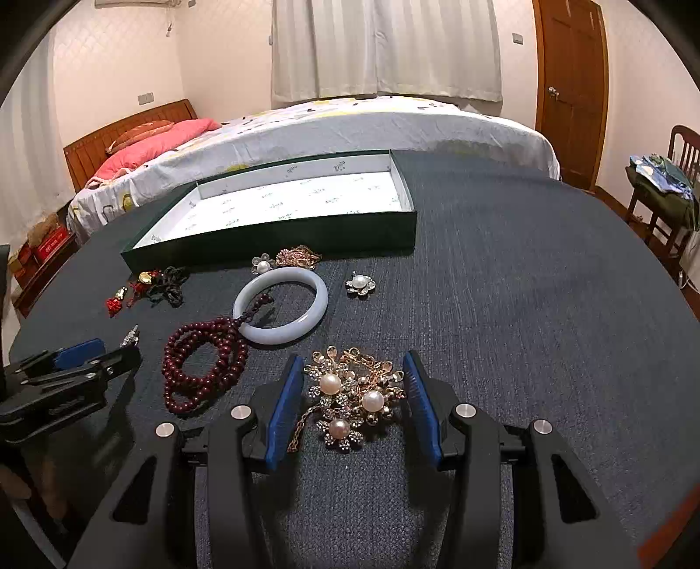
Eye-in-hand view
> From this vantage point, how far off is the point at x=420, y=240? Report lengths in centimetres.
22.9 cm
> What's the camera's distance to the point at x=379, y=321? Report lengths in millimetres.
168 mm
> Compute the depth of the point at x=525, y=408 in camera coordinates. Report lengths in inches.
4.4 in
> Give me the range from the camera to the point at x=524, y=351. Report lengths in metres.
0.137 m
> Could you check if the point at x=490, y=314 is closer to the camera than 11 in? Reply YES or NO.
YES
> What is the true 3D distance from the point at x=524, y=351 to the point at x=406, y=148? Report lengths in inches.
21.5 in
